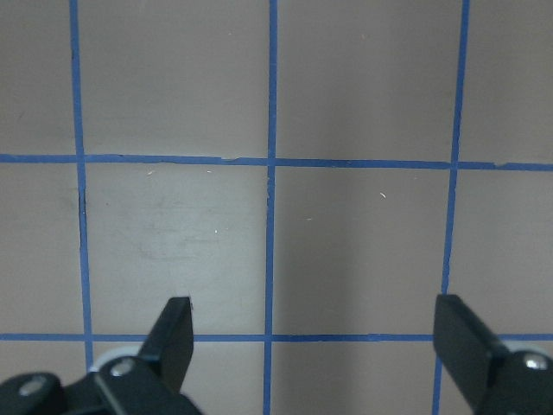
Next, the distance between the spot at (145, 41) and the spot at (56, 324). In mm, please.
That's roughly 382mm.
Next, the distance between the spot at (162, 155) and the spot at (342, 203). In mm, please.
That's roughly 239mm.
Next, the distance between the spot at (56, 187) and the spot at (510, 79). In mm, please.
That's roughly 594mm.
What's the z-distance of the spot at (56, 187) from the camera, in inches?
Approximately 20.0in.
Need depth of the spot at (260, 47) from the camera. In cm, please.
Roughly 49.8cm.
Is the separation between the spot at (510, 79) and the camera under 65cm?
Yes.
